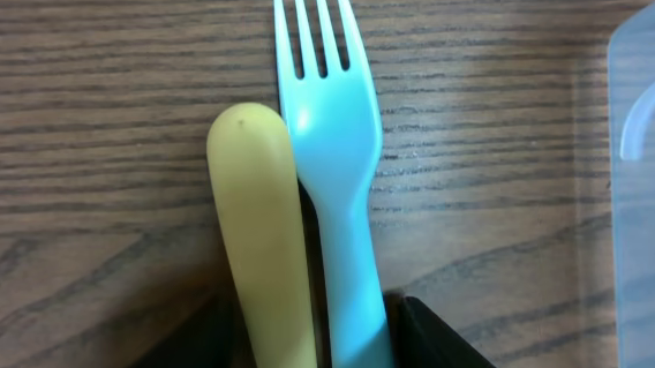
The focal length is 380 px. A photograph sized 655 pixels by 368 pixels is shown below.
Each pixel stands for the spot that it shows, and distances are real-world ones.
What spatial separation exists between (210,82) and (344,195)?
0.161 feet

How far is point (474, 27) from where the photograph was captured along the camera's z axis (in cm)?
10.7

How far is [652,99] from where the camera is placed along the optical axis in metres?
0.11

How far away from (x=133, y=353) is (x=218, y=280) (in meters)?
0.03

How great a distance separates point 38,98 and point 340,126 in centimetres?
8.5

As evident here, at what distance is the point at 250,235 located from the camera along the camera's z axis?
0.09 meters

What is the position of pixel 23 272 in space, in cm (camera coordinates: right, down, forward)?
(-8.2, 2.4, 9.9)

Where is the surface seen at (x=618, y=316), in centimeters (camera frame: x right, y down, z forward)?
(8.0, 3.6, 10.4)

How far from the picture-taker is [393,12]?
0.11 metres

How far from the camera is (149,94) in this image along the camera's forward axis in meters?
0.10

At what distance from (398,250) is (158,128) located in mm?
74

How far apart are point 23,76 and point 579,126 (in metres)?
0.16

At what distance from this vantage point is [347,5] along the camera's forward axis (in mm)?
104

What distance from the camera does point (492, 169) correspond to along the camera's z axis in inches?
4.13

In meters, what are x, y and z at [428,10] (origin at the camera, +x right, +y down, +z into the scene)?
(0.029, -0.049, 0.106)

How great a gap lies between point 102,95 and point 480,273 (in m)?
0.12

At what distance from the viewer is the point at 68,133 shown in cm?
10.1

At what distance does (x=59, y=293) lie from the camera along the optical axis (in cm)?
9.9
